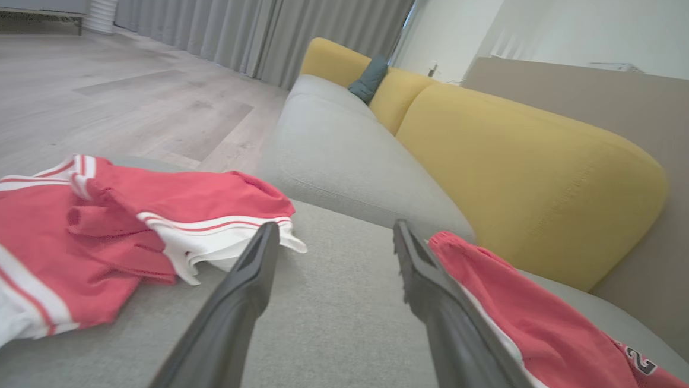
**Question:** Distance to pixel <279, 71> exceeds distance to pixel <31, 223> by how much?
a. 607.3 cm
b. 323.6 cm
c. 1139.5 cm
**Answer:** b

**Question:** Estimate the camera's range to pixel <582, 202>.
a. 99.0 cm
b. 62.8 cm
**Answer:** b

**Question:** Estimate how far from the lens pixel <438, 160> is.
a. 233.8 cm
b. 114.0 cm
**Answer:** b

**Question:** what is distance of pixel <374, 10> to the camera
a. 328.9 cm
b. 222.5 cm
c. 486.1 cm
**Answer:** a

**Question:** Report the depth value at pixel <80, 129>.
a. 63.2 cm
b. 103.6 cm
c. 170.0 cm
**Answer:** b

